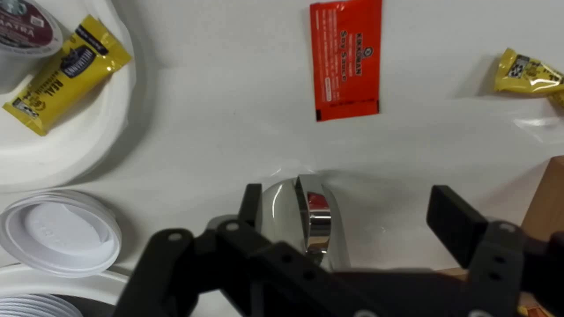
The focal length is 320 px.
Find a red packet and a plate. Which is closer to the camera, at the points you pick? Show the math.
Red packet: at (345, 20), depth ≈ 21.4 cm
Plate: at (44, 161), depth ≈ 24.2 cm
Comparison: 21.4 < 24.2
Answer: red packet
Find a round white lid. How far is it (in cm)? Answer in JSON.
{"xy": [59, 229], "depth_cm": 28.2}
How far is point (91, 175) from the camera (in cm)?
26.4
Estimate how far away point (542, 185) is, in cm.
30.7
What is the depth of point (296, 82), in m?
0.236
